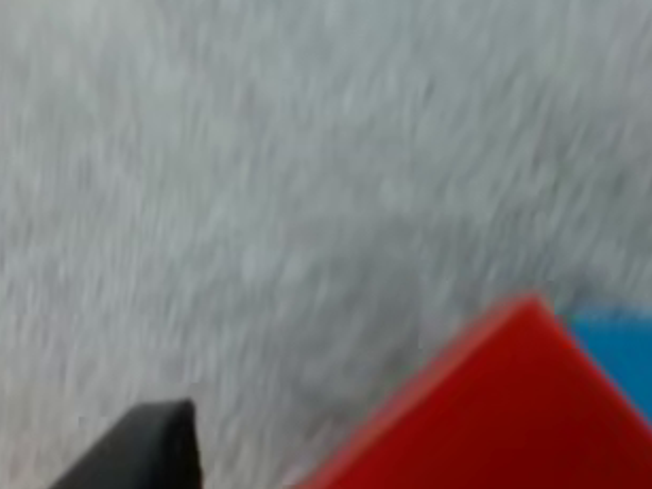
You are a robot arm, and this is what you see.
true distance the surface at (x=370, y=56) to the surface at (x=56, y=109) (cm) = 6
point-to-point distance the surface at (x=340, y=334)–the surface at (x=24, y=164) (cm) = 7
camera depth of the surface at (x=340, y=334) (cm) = 25
